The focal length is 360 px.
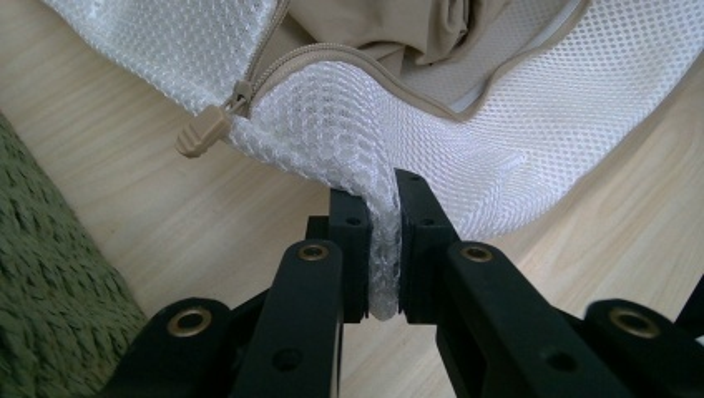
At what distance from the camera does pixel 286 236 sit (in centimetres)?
18.7

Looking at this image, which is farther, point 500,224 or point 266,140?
point 500,224

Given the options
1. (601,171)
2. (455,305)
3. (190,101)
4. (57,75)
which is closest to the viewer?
(455,305)

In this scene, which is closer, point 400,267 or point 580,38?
point 400,267

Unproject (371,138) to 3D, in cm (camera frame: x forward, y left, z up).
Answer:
(10.9, -0.6, 1.8)

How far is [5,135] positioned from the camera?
0.173 meters

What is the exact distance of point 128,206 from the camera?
182mm

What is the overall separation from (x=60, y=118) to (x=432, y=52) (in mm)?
209

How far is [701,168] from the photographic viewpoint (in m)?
0.240

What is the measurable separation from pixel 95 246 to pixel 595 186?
280mm

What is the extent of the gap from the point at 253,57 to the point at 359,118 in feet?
0.180

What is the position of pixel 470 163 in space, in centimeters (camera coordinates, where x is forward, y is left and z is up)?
(17.6, -5.8, 1.8)

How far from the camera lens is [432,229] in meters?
0.083

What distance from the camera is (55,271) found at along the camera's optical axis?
0.118 metres

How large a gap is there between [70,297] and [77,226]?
0.062 meters

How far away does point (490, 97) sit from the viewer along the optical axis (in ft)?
0.673

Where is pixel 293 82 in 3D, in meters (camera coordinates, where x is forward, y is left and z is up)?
(0.127, 0.021, 0.042)

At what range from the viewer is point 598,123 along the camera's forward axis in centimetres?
19.7

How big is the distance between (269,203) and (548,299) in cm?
15.9

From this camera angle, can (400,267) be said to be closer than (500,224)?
Yes

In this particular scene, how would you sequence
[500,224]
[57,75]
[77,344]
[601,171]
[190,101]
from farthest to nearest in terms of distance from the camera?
1. [601,171]
2. [57,75]
3. [500,224]
4. [190,101]
5. [77,344]

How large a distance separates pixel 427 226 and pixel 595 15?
0.223 meters

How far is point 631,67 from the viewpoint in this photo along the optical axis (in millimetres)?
210
